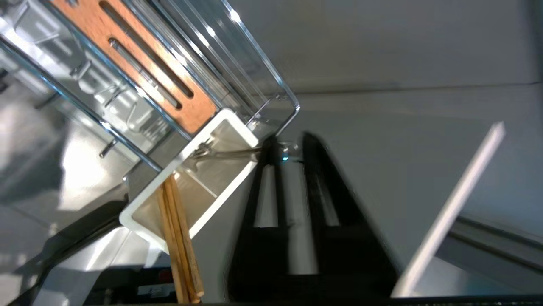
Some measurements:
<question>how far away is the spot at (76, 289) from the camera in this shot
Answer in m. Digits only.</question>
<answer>0.54</answer>
